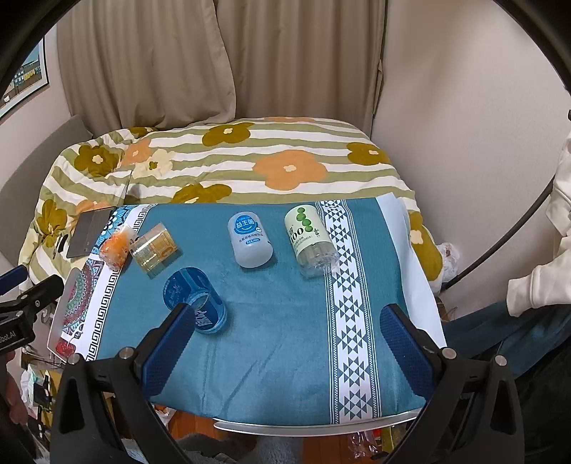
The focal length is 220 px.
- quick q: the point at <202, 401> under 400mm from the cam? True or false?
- True.
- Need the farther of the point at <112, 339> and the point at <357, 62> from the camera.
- The point at <357, 62>.
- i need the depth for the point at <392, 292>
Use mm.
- 326mm.
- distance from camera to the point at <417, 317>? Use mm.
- 254mm.
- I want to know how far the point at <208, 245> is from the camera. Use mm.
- 382mm.
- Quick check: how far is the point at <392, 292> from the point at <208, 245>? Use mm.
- 330mm.
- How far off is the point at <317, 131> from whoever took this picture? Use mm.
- 1038mm.
